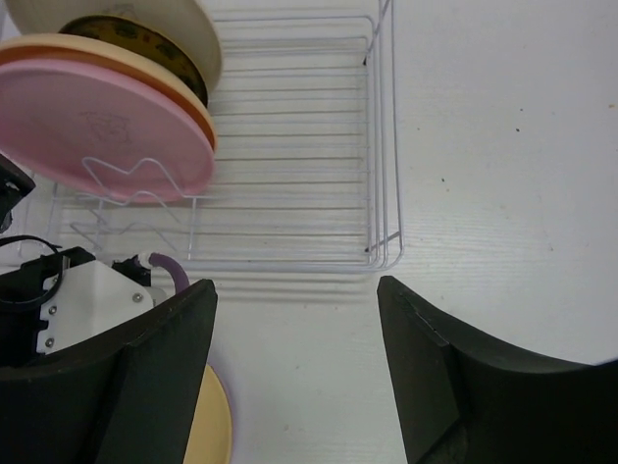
Input: Depth of point (365, 66) from the viewer, in inches?
Output: roughly 18.4 inches
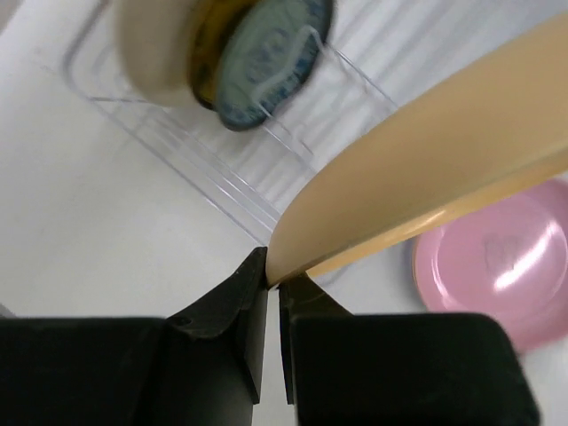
Input: Depth of point (15, 151) from the viewer, in inches?
Output: roughly 16.5 inches
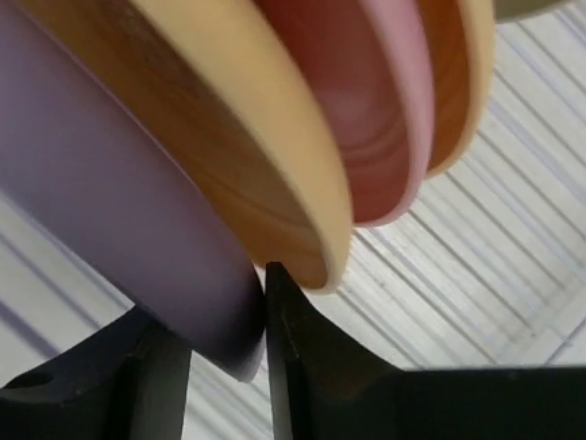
Input: Depth of point (566, 204) from the viewer, in inches?
Output: roughly 12.4 inches
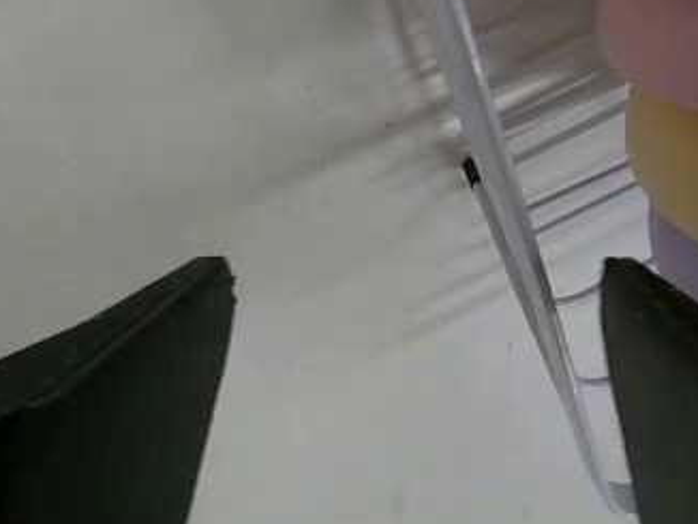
Input: Depth of point (16, 88) from the viewer, in inches?
Output: roughly 8.6 inches
